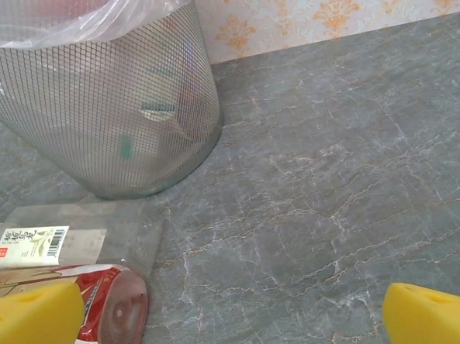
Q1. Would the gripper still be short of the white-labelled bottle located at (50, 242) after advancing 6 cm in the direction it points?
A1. yep

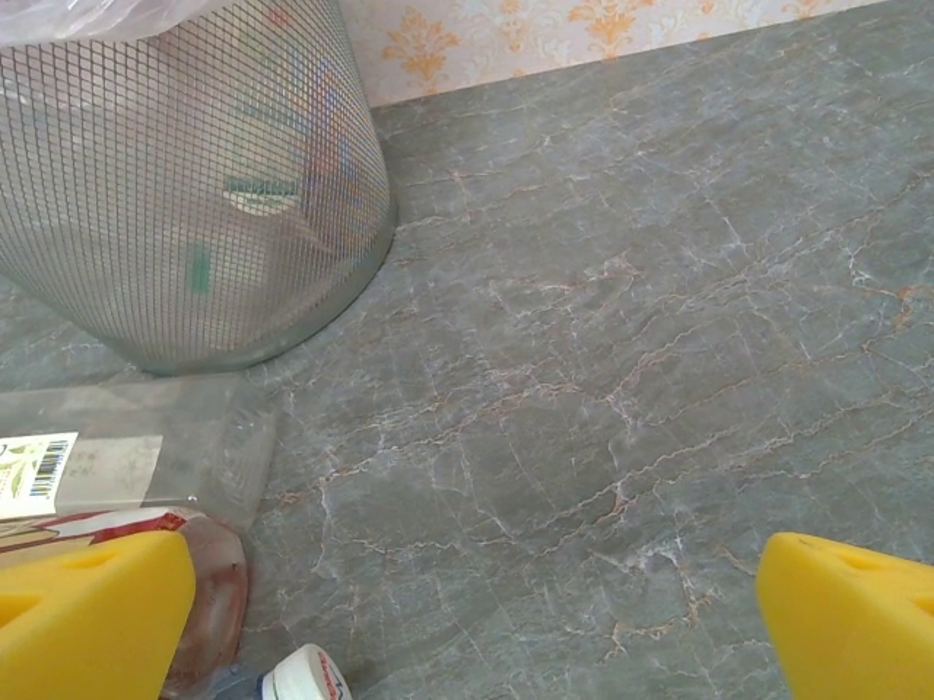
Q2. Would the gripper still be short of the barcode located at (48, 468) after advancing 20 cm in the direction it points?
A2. nope

